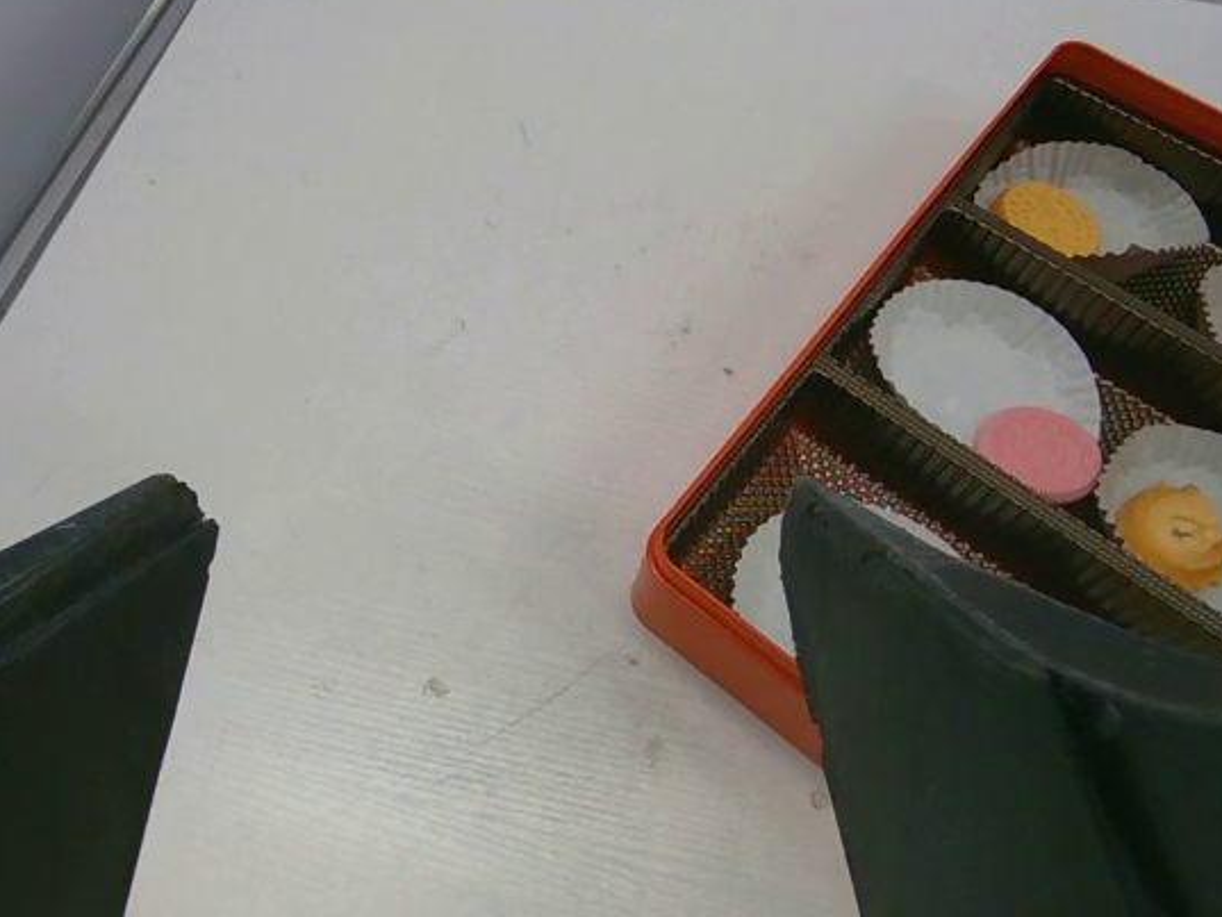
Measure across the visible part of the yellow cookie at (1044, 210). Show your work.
Actual size ~ 4.6 cm
Endpoints: (1006, 189), (1099, 241)
Apparent size = sqrt((1099 - 1006)**2 + (241 - 189)**2) = 107 px
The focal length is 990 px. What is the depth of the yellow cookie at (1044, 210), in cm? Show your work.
Distance from the camera = focal length * actual size / apparent size = 990 * 4.6 / 107 = 42.6 cm
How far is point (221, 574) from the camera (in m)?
0.37
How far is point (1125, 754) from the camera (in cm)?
6.2
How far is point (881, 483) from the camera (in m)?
0.38
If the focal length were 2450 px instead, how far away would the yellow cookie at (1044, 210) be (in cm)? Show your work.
Distance from the camera = focal length * actual size / apparent size = 2450 * 4.6 / 107 = 105.3 cm
